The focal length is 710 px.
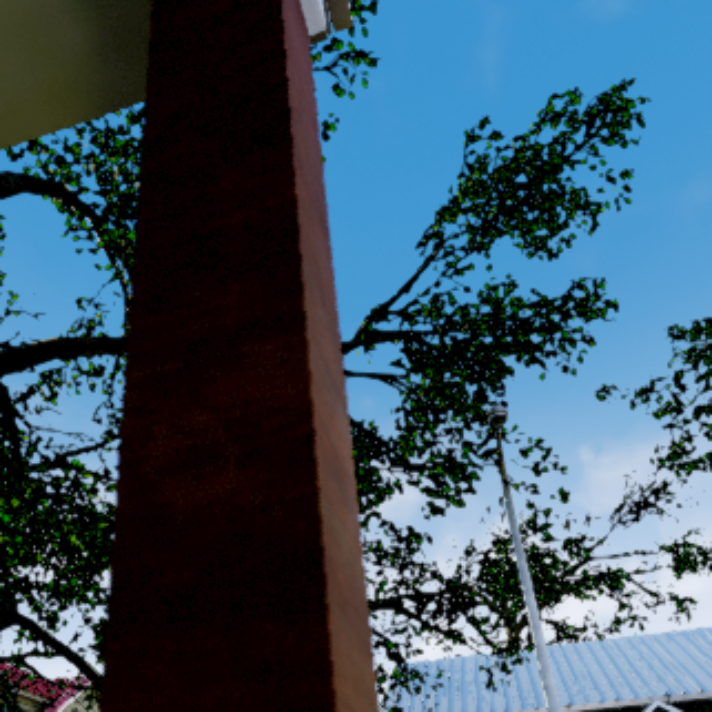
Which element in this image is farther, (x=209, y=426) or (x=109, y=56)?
(x=109, y=56)

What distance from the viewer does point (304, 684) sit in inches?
12.9

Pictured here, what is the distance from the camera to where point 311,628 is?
35cm

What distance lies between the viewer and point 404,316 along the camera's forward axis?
45.3ft

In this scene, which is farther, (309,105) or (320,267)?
(309,105)

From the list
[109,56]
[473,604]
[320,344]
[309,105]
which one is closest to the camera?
[320,344]

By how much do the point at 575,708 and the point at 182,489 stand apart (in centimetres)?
2565

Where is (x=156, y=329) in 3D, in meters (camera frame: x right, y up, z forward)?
(-0.14, 0.02, 0.50)

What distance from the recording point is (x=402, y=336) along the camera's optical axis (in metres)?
13.2

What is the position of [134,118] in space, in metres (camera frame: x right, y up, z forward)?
(-4.31, 4.37, 14.18)

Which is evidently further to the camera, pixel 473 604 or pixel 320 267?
pixel 473 604

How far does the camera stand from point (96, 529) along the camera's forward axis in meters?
14.1

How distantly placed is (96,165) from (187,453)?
51.0 ft

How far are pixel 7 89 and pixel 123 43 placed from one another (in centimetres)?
19

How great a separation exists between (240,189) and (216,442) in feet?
0.72

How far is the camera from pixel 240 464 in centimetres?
41

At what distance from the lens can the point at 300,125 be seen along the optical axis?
0.65m

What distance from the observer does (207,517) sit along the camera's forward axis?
0.40 metres

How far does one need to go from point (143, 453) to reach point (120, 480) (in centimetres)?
2

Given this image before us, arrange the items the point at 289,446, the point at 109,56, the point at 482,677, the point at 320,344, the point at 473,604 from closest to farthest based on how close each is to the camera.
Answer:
the point at 289,446
the point at 320,344
the point at 109,56
the point at 482,677
the point at 473,604

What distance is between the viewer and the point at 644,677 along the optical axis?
2376 centimetres

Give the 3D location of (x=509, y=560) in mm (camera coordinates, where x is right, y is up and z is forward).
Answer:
(4003, -5521, 18653)

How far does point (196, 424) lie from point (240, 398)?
0.03 m
